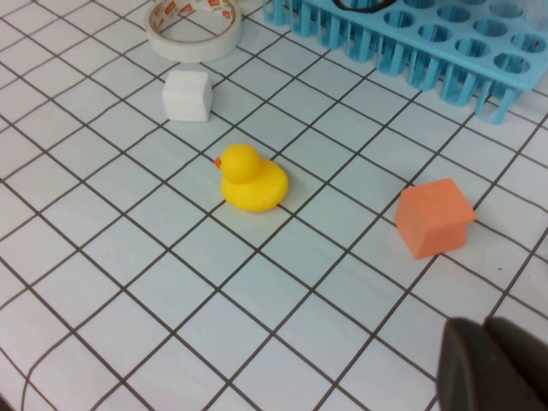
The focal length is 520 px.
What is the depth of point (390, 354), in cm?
31.6
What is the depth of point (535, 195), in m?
0.387
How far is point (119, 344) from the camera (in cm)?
32.3
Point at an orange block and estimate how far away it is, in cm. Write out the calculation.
Pixel: (434, 213)
Opposite edges: (397, 227), (472, 208)
Span in the image = √((472 − 397)² + (227 − 208)²) = 77 px
Real span ≈ 5.1 cm
Depth = focal length × real span ÷ span in the image = 520 × 5.1 ÷ 77 = 34.4 cm
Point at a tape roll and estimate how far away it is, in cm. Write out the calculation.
Pixel: (211, 49)
Opposite edges: (145, 31), (241, 31)
Span in the image = 241 − 145 = 96 px
Real span ≈ 9.0 cm
Depth = focal length × real span ÷ span in the image = 520 × 9.0 ÷ 96 = 48.8 cm
